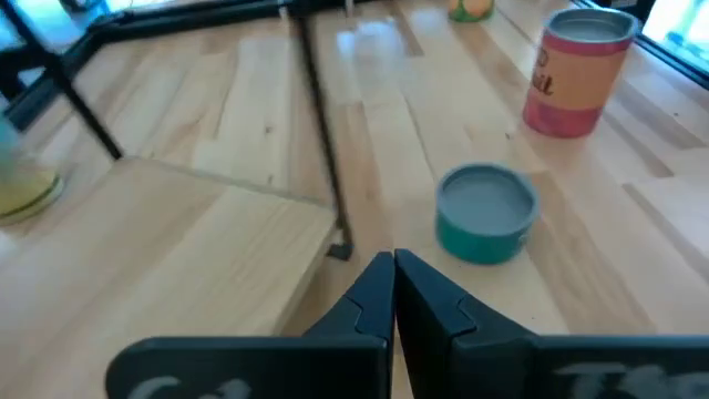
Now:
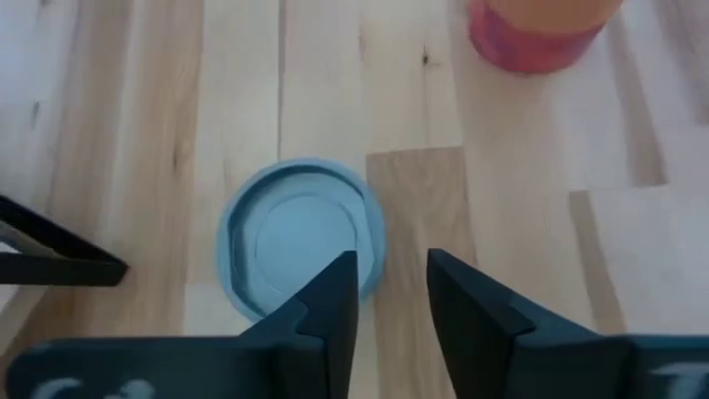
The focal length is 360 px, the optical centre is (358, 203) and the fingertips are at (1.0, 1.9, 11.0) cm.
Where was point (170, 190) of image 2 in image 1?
[370, 209]
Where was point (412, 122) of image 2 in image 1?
[513, 162]
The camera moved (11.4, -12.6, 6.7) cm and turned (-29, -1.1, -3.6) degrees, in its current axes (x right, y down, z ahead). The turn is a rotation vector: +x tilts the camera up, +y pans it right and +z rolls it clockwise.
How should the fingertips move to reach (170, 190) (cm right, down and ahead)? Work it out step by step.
In image 1: (370, 209)
Lens distortion: small
With the camera's turn undone = (370, 209) rotated by (29, 1.1, 3.6) degrees = (385, 12)
Shift in x = 385 − 170 = 215 px
Pixels from centre = 385 − 358 = 27 px
Depth = (focal length × move right − pixels from centre × move ahead) / shift = (360 × 11.4 − 27 × 6.7) / 215 = (4104 − 180.9) / 215 = 3923.1 / 215 = 18.2 cm
Right of the camera = (x − centre x) × depth / focal length = (170 − 358) × 18.2 / 360 = -9.5 cm
Down from the camera = (y − centre y) × depth / focal length = (190 − 203) × 18.2 / 360 = -0.7 cm
Offset = (right, down, depth) − fingertips = (-9.5, -0.7, 18.2) − (1.0, 1.9, 11.0) = (-10.5, -2.6, 7.2) cm
Is that point where the fingertips would close? no
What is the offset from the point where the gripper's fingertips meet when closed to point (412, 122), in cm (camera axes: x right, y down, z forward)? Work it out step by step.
In image 1: (513, 162)
Lens distortion: small
With the camera's turn undone = (513, 162) rotated by (29, 1.1, 3.6) degrees = (565, -41)
Shift in y = -41 − 122 = -163 px
Pixels from centre = -41 − 203 = -244 px
Depth = (focal length × move down − pixels from centre × move ahead) / shift = (360 × (-12.6) − (-244) × 6.7) / (-163) = (-4536 − (-1634.8)) / (-163) = -2901.2 / (-163) = 17.8 cm
Right of the camera = (x − centre x) × depth / focal length = (412 − 358) × 17.8 / 360 = 2.7 cm
Down from the camera = (y − centre y) × depth / focal length = (122 − 203) × 17.8 / 360 = -4.0 cm
Offset = (right, down, depth) − fingertips = (2.7, -4.0, 17.8) − (1.0, 1.9, 11.0) = (1.7, -5.9, 6.8) cm
Is that point where the fingertips would close? no
